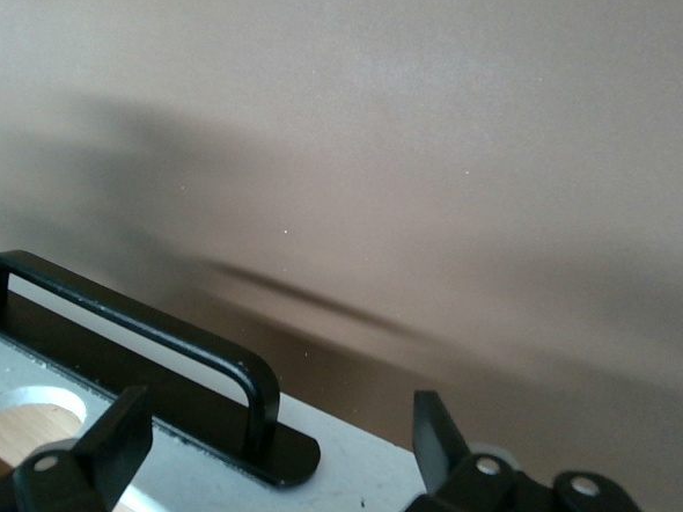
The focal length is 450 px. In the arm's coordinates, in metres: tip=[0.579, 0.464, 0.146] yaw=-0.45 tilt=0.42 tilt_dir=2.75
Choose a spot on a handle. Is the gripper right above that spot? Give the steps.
Handle: at (203, 346)
Where the gripper would land: (285, 398)
Gap right in the picture ≈ -0.031 m
Gap up in the picture ≈ 0.017 m
Picture right, in the arm's axes = (cos(yaw), sin(yaw)) = (cos(-0.45), sin(-0.45)) = (0.900, -0.435)
Picture up, in the arm's axes = (-sin(yaw), cos(yaw)) = (0.435, 0.900)
Move = gap right × picture right + gap up × picture up = -0.031 × (0.900, -0.435) + 0.017 × (0.435, 0.900) = (-0.021, 0.029) m
Target = tip + move = (0.579, 0.464) + (-0.021, 0.029) = (0.558, 0.493) m
Distance to move = √((-0.021)² + 0.029²) = 0.036 m
Lined up (within 0.02 m)? 0.036 ≥ 0.02, so no
